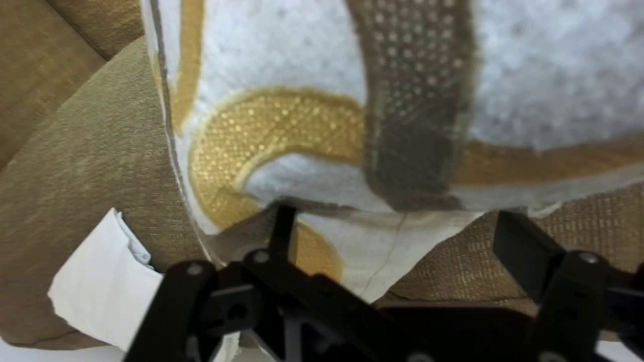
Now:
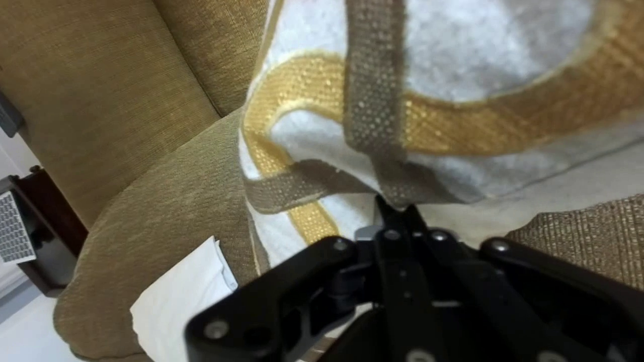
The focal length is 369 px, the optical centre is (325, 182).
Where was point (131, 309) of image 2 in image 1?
[48, 294]
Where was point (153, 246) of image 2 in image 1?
[54, 226]
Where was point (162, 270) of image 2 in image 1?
[70, 249]
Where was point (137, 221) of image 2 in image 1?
[30, 201]
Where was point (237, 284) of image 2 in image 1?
[150, 255]
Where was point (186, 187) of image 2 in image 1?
[75, 155]
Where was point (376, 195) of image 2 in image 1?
moved
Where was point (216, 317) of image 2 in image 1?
on the gripper
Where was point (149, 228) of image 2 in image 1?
[45, 206]
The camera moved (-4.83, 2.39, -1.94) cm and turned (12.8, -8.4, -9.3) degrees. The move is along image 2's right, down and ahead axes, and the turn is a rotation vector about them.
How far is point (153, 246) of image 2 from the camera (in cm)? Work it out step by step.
In image 1: (54, 226)
Lens distortion: small
With the camera's turn undone = (54, 226) rotated by (-12.8, 8.4, 9.3) degrees = (112, 266)
Disparity in x = 112 − 153 = -41 px
Pixels from centre = 112 − 325 = -213 px
Depth = (focal length × move right − pixels from centre × move ahead) ÷ disparity = (369 × (-4.83) − (-213) × (-1.94)) ÷ (-41) = (-1782.27 − 413.22) ÷ (-41) = -2195.49 ÷ (-41) = 53.5 cm
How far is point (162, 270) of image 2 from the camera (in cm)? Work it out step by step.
In image 1: (70, 249)
Lens distortion: small
With the camera's turn undone = (70, 249) rotated by (-12.8, 8.4, 9.3) degrees = (119, 291)
Disparity in x = 119 − 162 = -43 px
Pixels from centre = 119 − 325 = -206 px
Depth = (focal length × move right − pixels from centre × move ahead) ÷ disparity = (369 × (-4.83) − (-206) × (-1.94)) ÷ (-43) = (-1782.27 − 399.64) ÷ (-43) = -2181.91 ÷ (-43) = 50.7 cm
